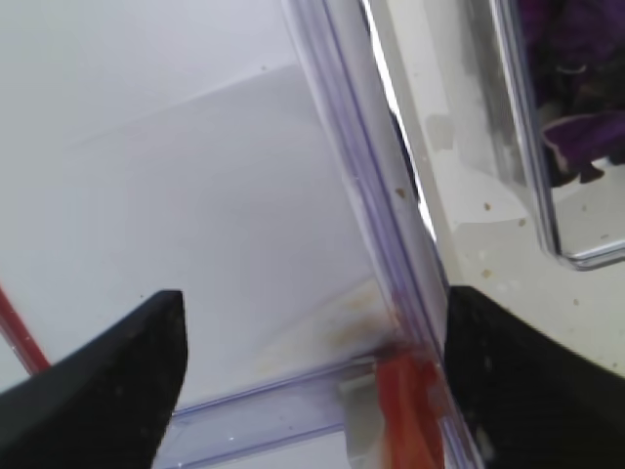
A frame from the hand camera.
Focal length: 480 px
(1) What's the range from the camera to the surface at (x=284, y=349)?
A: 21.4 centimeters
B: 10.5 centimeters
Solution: A: 21.4 centimeters
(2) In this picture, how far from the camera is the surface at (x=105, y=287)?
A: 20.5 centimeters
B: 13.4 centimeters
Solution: A: 20.5 centimeters
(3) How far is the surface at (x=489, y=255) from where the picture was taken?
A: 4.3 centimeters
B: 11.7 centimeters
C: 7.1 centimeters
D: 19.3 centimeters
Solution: D: 19.3 centimeters
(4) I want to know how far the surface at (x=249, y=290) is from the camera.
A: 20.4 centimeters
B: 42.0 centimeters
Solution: A: 20.4 centimeters
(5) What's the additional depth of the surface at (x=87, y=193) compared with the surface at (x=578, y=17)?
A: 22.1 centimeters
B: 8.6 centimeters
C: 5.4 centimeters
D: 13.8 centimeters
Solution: C: 5.4 centimeters
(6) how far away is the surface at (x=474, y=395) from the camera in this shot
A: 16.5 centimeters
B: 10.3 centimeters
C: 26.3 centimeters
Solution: B: 10.3 centimeters
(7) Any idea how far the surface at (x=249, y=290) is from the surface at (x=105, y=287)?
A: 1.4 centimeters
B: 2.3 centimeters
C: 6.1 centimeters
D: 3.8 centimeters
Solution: C: 6.1 centimeters
